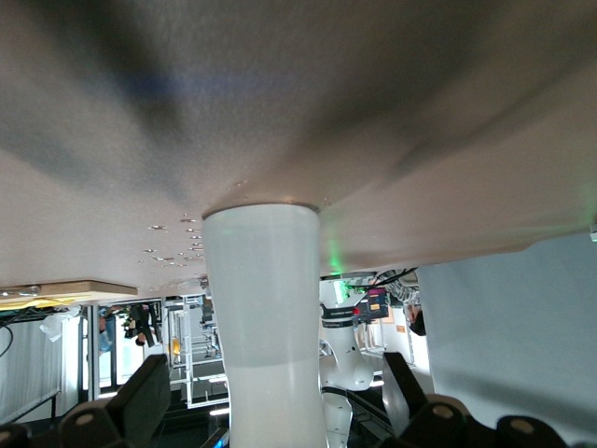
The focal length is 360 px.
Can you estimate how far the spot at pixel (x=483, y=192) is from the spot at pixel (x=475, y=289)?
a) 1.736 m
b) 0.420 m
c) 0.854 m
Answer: a) 1.736 m
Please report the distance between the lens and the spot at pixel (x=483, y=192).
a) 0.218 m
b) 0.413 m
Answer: a) 0.218 m
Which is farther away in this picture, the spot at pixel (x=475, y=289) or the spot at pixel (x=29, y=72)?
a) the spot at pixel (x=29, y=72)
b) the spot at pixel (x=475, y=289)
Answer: b) the spot at pixel (x=475, y=289)
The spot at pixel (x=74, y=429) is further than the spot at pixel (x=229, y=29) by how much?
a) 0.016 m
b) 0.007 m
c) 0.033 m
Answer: c) 0.033 m
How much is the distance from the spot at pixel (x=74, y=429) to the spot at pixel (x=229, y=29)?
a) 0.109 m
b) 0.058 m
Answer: a) 0.109 m
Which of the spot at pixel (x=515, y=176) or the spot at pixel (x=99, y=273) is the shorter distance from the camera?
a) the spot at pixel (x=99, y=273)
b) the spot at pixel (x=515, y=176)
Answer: b) the spot at pixel (x=515, y=176)
